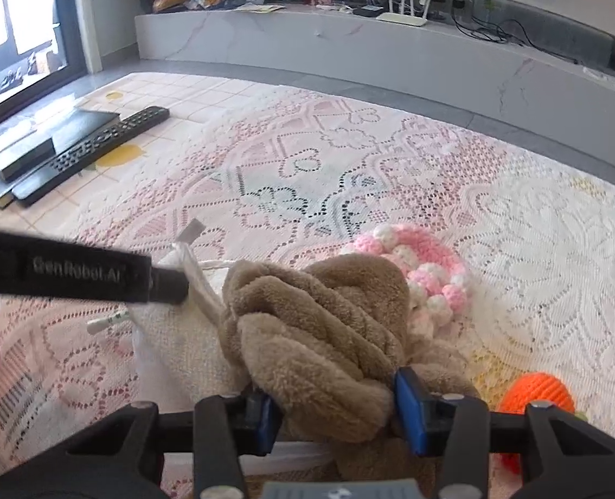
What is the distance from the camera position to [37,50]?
2.29 metres

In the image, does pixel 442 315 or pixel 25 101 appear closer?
pixel 442 315

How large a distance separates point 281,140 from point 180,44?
2.00 meters

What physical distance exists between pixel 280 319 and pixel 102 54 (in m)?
2.70

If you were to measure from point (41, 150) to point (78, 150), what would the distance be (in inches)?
2.53

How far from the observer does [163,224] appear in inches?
12.47

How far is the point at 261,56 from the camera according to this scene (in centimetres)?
178.8

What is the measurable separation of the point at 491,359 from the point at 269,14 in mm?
1842

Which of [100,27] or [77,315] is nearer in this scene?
[77,315]

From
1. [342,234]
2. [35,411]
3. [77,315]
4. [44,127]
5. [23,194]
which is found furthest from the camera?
[44,127]

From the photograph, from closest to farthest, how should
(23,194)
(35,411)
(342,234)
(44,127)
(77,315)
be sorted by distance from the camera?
(35,411), (77,315), (342,234), (23,194), (44,127)

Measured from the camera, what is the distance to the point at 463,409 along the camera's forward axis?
0.274 feet

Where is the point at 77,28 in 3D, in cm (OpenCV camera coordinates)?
(-147.8, -141.3, 197.9)

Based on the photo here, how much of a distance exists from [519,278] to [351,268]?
6.32 inches

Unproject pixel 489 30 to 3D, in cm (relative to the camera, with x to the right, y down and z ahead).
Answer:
(73.4, -94.8, 140.4)

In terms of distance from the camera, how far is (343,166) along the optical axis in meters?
0.37

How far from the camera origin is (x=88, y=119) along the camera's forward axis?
48.2cm

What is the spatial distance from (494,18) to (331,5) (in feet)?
2.45

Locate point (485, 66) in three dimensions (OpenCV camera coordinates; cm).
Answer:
(64.6, -70.5, 131.3)

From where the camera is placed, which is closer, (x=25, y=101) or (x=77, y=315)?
(x=77, y=315)

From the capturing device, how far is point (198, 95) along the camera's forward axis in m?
0.53

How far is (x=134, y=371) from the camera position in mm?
218

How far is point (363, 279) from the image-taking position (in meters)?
0.17
